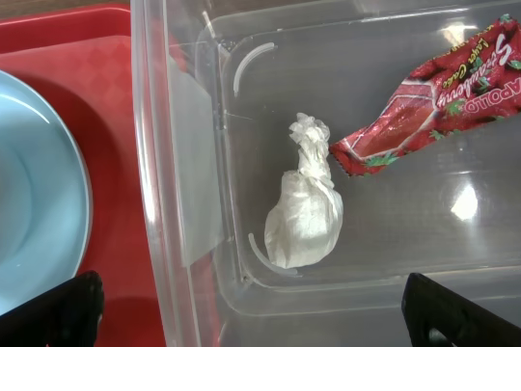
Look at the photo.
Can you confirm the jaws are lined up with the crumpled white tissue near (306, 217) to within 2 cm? no
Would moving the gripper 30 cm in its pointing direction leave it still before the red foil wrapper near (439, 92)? no
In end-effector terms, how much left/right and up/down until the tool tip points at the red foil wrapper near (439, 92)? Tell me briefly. The move is 10.9 cm right and 3.8 cm up.
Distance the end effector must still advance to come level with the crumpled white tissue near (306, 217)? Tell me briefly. Around 6.6 cm to go.
